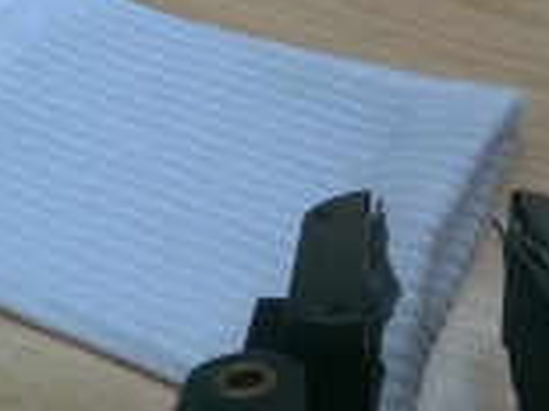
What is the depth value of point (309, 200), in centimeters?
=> around 14.9 centimeters
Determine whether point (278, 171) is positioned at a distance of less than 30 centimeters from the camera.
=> yes
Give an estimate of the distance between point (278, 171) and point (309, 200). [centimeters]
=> around 0.9 centimeters
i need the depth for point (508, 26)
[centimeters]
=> around 15.9 centimeters
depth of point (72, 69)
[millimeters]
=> around 173 millimeters
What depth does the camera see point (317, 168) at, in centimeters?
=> around 15.2 centimeters
